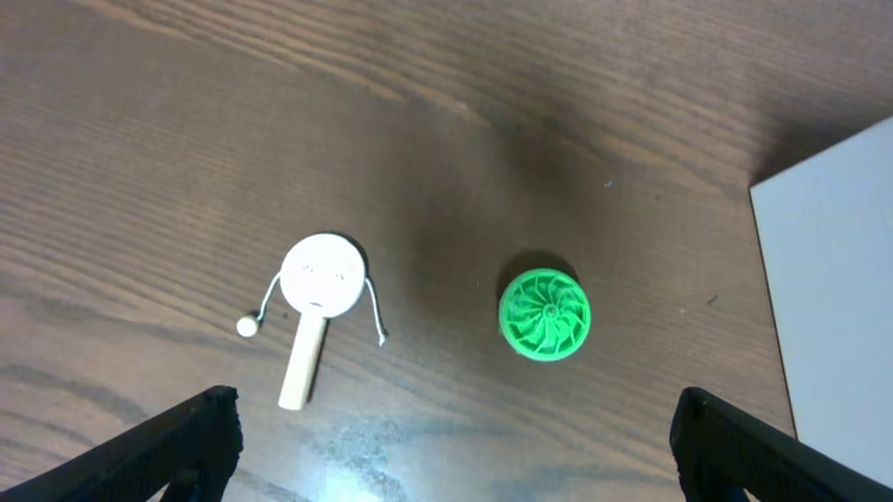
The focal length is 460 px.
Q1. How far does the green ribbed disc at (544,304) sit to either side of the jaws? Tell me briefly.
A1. Best guess: 5.3 cm to the right.

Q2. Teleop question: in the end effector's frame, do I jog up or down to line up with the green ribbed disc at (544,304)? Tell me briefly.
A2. Go down.

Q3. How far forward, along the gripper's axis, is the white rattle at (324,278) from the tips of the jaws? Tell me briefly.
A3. The white rattle at (324,278) is 16.5 cm ahead.

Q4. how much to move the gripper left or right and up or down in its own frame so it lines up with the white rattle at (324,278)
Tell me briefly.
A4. It's 7.4 cm to the left and 6.1 cm down.

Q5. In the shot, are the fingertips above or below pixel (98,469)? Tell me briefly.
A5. The fingertips appear above pixel (98,469) in the shot.

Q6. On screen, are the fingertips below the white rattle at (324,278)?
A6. Yes.

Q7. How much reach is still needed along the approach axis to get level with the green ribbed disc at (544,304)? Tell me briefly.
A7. About 14.4 cm.

